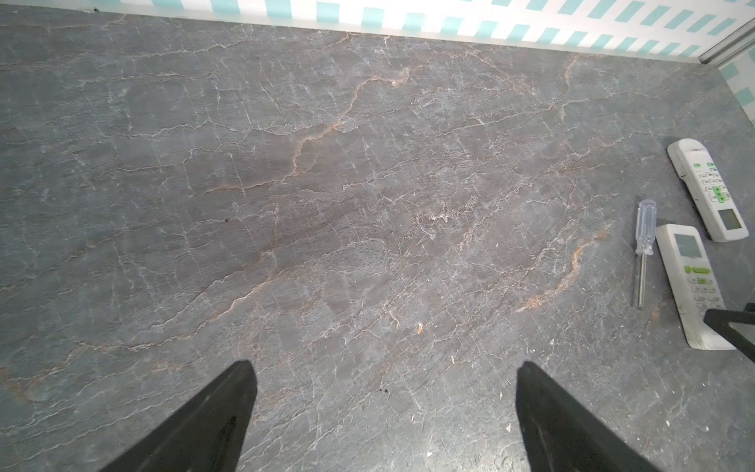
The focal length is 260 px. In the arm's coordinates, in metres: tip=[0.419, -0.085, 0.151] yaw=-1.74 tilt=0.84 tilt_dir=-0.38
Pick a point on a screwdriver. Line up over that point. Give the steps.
Screwdriver: pixel (646, 212)
Where the gripper would land: (342, 352)
Offset right in the picture ≈ 0.390 m
Offset up in the picture ≈ 0.149 m
Picture right, in the arm's axes = (cos(yaw), sin(yaw)) = (cos(-1.74), sin(-1.74)) = (-0.168, -0.986)
Picture up, in the arm's axes = (-sin(yaw), cos(yaw)) = (0.986, -0.168)
Move = offset right · picture right + offset up · picture up = 0.390 · (-0.168, -0.986) + 0.149 · (0.986, -0.168) = (0.081, -0.410) m
Target = tip + move = (0.419, -0.085) + (0.081, -0.410) = (0.500, -0.495) m
Length of the move = √(0.081² + (-0.410)²) = 0.418 m
Already lined up (within 0.02 m)? 0.418 ≥ 0.02, so no
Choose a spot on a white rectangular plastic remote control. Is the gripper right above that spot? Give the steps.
White rectangular plastic remote control: pixel (680, 243)
Where the gripper would land: (342, 352)
Offset right in the picture ≈ 0.419 m
Offset up in the picture ≈ 0.108 m
Picture right, in the arm's axes = (cos(yaw), sin(yaw)) = (cos(-1.74), sin(-1.74)) = (-0.168, -0.986)
Picture up, in the arm's axes = (-sin(yaw), cos(yaw)) = (0.986, -0.168)
Move = offset right · picture right + offset up · picture up = 0.419 · (-0.168, -0.986) + 0.108 · (0.986, -0.168) = (0.036, -0.431) m
Target = tip + move = (0.419, -0.085) + (0.036, -0.431) = (0.455, -0.516) m
Length of the move = √(0.036² + (-0.431)²) = 0.433 m
Lined up (within 0.02 m)? 0.433 ≥ 0.02, so no
